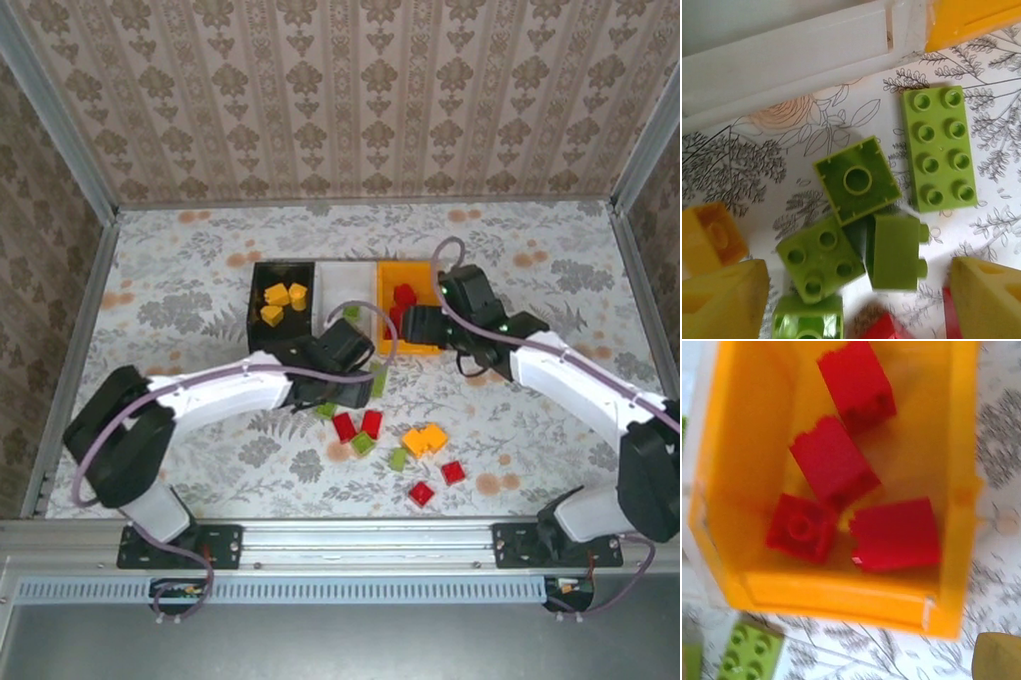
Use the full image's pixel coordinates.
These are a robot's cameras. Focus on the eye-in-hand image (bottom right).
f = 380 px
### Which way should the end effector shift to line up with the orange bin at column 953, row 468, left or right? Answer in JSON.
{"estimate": "right"}

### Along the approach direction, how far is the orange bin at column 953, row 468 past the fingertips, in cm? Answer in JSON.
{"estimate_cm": 6.6}

